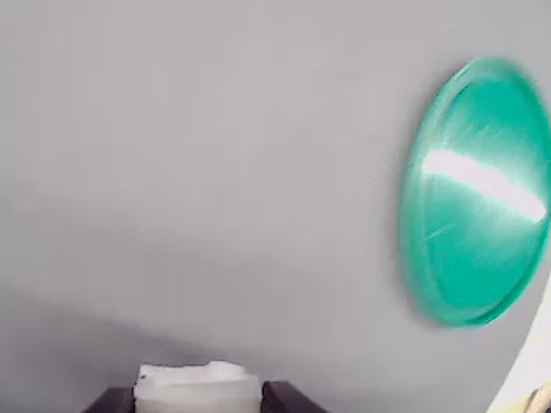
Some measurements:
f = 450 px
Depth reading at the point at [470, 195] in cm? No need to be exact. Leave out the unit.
12
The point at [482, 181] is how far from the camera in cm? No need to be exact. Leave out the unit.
12
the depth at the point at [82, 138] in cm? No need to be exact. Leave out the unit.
10
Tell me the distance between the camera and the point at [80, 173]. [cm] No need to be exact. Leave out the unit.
10
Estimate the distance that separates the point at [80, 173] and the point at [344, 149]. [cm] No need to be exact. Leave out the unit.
7
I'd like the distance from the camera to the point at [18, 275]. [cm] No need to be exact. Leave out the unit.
10
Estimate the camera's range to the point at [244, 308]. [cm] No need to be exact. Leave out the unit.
11
